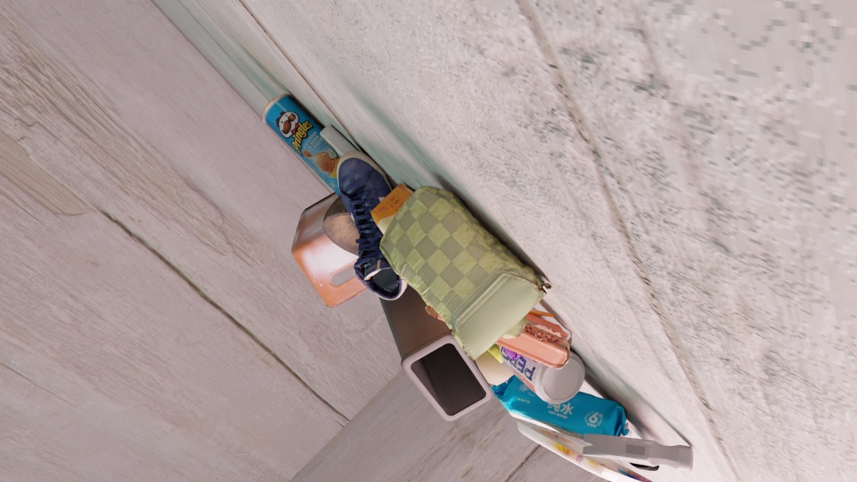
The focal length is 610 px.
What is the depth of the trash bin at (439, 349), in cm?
106.0
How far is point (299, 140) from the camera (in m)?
1.115
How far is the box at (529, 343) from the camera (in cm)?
73.8
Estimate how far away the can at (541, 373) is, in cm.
89.7
